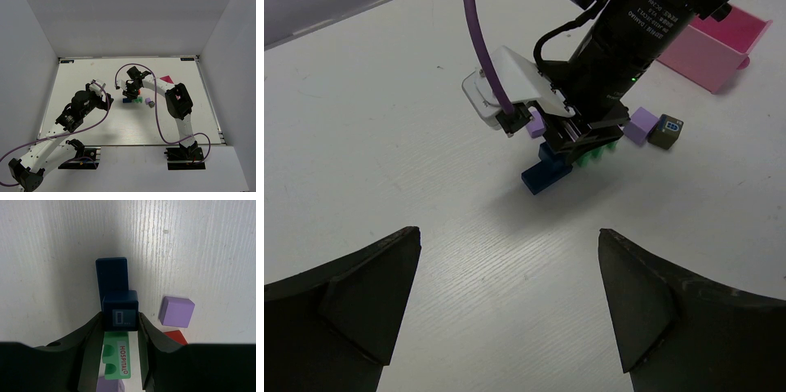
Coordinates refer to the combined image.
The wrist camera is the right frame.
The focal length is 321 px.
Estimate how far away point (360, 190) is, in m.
0.402
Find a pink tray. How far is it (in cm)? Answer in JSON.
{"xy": [721, 49], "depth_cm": 40.7}
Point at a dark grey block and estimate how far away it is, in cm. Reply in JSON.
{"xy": [667, 132], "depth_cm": 40.2}
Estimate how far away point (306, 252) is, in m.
0.372
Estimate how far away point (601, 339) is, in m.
0.342
